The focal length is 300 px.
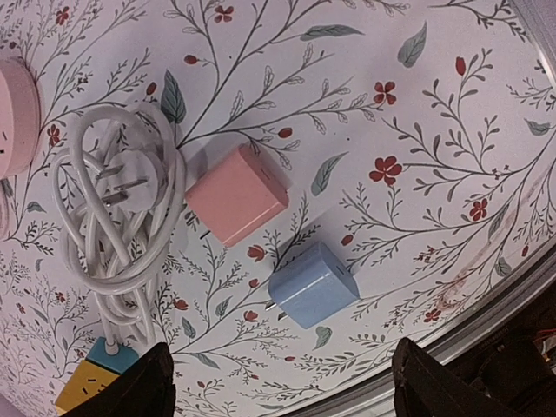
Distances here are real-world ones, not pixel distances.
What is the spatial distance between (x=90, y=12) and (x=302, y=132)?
0.169 m

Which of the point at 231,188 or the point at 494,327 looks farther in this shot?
the point at 494,327

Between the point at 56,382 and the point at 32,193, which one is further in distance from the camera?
the point at 56,382

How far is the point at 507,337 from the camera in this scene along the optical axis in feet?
0.652

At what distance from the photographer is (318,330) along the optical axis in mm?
217

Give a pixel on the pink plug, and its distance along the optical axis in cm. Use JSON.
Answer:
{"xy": [236, 194], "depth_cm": 15.3}

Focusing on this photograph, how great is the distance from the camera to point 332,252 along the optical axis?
0.627 feet

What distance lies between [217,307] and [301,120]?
148 mm

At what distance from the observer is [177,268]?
0.205 m

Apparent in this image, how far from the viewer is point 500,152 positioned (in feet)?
0.519

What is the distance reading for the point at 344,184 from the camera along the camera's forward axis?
17.5cm

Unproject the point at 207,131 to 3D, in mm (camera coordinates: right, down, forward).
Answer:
(-43, -45, 169)

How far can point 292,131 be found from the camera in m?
0.166

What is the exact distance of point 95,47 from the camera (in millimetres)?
152

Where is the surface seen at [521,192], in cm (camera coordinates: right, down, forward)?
(17.6, -1.1, 16.6)

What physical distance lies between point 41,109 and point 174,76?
0.120 meters

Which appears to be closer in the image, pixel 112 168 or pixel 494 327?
pixel 112 168

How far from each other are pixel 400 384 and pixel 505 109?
6.93 inches
